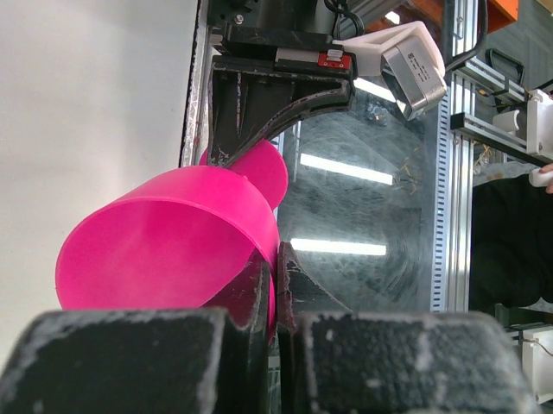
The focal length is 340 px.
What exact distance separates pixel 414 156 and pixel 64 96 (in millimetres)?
519

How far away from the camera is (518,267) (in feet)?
2.915

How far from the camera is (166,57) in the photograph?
1.215ft

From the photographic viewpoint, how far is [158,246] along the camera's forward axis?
166mm

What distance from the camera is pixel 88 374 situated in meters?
0.030

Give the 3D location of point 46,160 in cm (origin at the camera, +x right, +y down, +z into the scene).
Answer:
(-21.6, -4.4, 30.9)

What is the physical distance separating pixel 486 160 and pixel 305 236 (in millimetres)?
1431

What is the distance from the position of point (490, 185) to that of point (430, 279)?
55.0cm

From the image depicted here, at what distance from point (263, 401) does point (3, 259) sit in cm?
32.0

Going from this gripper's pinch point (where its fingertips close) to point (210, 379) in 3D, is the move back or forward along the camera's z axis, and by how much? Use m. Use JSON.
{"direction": "back", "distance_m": 0.117}

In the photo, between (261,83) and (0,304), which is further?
(0,304)

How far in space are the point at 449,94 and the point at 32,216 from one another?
697 millimetres

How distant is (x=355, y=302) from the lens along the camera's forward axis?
0.505 meters

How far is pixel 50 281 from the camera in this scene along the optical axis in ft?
1.009

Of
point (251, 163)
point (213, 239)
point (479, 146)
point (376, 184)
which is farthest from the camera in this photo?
point (479, 146)

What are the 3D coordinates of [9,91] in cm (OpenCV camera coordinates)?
(-24.1, -10.3, 29.6)

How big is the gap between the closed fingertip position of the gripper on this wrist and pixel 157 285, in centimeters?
6.2

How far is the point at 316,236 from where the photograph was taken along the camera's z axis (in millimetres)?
470

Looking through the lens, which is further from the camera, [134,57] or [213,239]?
[134,57]

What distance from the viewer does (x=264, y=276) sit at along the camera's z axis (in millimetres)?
101

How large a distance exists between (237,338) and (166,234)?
13.5 centimetres

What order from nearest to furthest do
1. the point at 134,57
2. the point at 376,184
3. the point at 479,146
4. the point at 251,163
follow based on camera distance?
the point at 251,163 → the point at 134,57 → the point at 376,184 → the point at 479,146

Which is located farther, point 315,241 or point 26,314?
point 315,241

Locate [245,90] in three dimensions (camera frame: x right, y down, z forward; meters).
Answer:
(-0.024, -0.085, 0.242)

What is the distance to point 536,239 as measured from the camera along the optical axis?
0.871m

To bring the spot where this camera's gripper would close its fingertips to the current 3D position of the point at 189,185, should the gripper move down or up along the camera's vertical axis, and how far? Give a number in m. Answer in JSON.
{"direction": "up", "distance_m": 0.026}

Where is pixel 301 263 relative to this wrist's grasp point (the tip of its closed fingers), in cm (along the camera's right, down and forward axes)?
(3.3, 5.7, 30.5)
